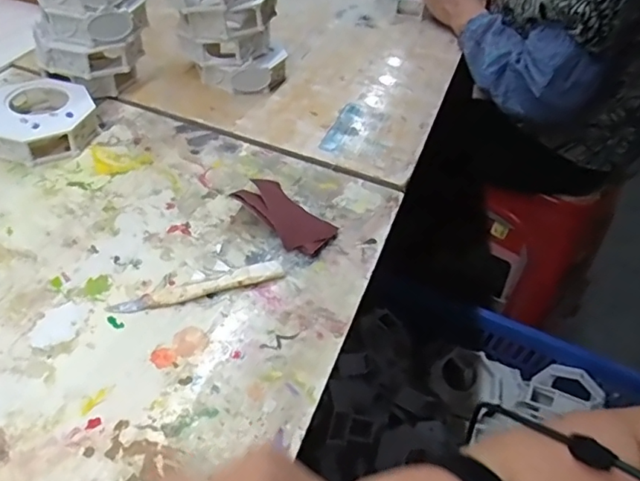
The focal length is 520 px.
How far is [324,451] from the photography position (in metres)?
0.75

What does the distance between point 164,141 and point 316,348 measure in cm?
31.1

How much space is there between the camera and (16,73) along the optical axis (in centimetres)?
63.8

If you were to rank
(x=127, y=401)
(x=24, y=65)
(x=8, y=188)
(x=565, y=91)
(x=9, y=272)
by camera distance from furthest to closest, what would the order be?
1. (x=565, y=91)
2. (x=24, y=65)
3. (x=8, y=188)
4. (x=9, y=272)
5. (x=127, y=401)

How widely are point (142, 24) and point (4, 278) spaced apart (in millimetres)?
347

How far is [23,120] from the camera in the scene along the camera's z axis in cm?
51.7

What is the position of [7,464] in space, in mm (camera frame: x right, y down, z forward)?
(-199, 142, 323)

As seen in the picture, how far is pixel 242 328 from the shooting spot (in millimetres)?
420

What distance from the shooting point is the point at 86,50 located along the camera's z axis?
55.8 centimetres

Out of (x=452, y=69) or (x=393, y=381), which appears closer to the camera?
(x=452, y=69)

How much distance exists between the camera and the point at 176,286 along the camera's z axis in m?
0.43

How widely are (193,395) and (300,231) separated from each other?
182 mm

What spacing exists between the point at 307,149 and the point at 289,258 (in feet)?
0.56

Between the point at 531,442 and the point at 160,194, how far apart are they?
383mm

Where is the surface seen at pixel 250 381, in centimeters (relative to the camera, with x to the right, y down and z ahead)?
(-5.2, 10.4, 38.8)

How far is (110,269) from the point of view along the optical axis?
0.44m

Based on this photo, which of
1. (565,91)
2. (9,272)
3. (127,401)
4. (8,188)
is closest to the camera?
(127,401)

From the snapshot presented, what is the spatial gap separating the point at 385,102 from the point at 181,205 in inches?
12.69

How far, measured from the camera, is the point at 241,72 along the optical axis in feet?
2.10

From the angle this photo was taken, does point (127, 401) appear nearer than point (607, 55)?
Yes

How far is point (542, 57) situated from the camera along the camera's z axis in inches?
27.39

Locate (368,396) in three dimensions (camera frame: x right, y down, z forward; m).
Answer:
(0.082, 0.272, 0.931)

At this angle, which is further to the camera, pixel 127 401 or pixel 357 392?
pixel 357 392
